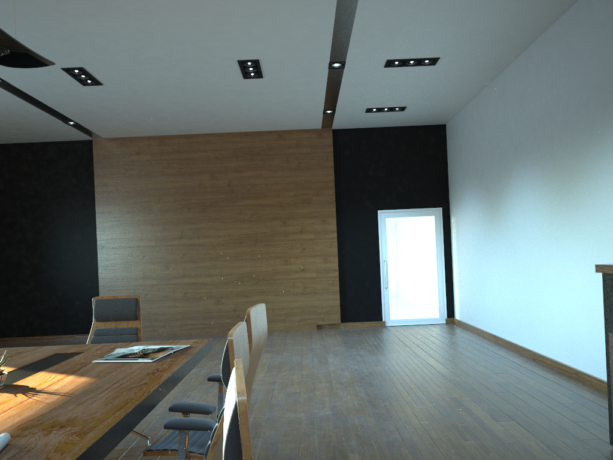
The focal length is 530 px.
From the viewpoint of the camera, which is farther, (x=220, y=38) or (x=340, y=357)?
(x=340, y=357)

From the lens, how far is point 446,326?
948 cm

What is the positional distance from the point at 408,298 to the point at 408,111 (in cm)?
338

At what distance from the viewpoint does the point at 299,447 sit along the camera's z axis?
150 inches

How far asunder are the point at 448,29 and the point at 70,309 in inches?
316

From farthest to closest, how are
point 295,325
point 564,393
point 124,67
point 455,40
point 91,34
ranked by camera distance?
point 295,325
point 124,67
point 455,40
point 91,34
point 564,393

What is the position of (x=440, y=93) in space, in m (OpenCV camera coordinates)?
(2.01, -2.41, 7.92)

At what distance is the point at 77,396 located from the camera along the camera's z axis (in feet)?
7.74

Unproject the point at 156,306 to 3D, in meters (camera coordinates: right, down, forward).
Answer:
(-2.77, 0.96, 9.78)

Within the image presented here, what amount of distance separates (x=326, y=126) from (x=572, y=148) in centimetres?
507

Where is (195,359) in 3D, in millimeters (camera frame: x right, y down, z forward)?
(-697, 656, 3328)

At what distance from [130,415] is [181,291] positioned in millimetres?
7847

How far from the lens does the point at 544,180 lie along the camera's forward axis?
5.98 m

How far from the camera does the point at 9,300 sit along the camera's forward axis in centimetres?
987

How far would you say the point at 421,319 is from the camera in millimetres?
9887

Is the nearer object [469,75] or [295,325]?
[469,75]

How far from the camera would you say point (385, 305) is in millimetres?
9886

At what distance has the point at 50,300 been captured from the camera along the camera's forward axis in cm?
988

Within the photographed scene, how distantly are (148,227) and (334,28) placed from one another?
567 centimetres

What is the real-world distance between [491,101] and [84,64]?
5.38 metres

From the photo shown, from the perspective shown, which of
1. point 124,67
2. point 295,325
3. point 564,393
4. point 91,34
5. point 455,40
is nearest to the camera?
point 564,393

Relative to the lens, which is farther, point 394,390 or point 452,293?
point 452,293

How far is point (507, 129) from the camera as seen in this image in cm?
696
